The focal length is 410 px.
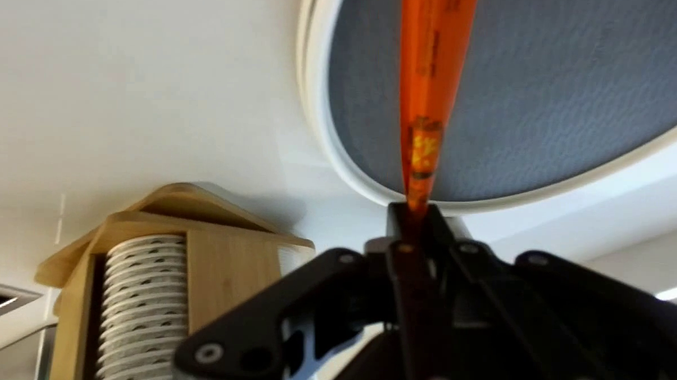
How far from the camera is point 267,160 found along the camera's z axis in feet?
1.209

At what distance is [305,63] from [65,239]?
12.57 inches

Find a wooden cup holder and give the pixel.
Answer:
[232,275]

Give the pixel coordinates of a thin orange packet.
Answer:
(432,68)

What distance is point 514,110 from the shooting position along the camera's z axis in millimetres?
361

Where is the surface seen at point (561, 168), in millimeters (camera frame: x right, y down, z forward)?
(251, -24, 468)

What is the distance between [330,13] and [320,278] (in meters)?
0.169

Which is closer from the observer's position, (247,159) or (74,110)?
(74,110)

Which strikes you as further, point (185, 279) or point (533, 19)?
point (185, 279)

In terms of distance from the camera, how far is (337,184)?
42.8 cm

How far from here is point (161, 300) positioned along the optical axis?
0.350 meters

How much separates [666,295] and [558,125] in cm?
72.7

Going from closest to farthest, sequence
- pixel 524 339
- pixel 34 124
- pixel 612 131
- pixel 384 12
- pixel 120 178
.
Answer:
pixel 524 339 → pixel 384 12 → pixel 34 124 → pixel 120 178 → pixel 612 131

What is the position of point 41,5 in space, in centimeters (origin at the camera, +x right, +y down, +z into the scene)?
(-15.9, -9.9, 22.0)

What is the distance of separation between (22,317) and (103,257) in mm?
269

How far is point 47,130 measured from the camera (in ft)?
0.957

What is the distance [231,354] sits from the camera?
84 mm

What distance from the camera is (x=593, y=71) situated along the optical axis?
342 mm

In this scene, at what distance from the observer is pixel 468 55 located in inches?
11.54
